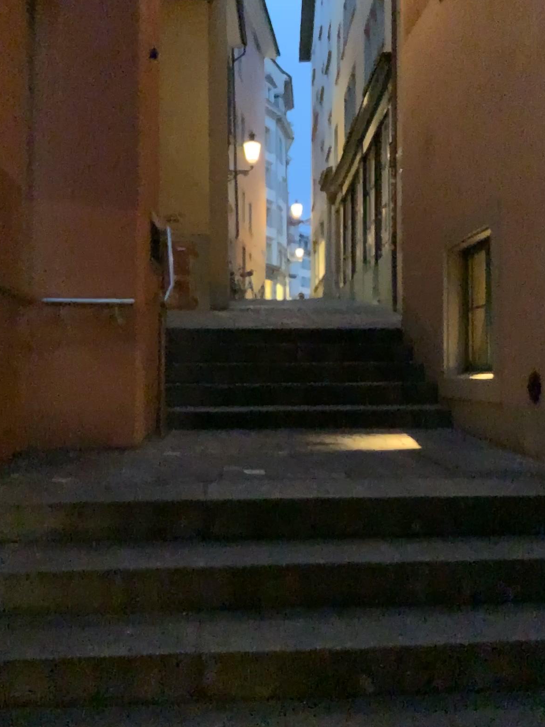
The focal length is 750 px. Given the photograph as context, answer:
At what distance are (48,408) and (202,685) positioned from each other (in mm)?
2346

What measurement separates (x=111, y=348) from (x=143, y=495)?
152 cm

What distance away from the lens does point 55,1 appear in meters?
4.24

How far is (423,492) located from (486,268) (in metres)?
1.99

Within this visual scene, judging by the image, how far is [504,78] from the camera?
425 cm

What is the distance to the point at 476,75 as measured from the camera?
4694mm

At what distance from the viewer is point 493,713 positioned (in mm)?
2166

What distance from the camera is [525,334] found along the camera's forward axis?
4.01 m

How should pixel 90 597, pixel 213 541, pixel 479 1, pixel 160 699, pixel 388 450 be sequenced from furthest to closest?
pixel 479 1
pixel 388 450
pixel 213 541
pixel 90 597
pixel 160 699

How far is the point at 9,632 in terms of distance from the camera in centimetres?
234

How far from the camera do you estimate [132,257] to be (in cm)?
430

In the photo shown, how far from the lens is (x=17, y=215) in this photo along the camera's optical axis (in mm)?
4103

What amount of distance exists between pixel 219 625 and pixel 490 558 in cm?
102

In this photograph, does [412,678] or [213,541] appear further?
[213,541]

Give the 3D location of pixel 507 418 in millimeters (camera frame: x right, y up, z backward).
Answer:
(1345, -315, -4287)

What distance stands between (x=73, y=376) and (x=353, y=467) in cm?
171

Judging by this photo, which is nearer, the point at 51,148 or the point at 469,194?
the point at 51,148

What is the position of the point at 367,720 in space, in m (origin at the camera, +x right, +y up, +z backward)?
(0.27, -1.00, -2.13)

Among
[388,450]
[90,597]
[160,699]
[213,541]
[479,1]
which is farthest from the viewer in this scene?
[479,1]

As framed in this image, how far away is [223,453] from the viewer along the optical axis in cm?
386

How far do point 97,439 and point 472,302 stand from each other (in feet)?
8.15

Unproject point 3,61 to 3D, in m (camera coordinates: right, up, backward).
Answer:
(-1.40, 1.57, -3.85)

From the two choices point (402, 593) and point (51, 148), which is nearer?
point (402, 593)
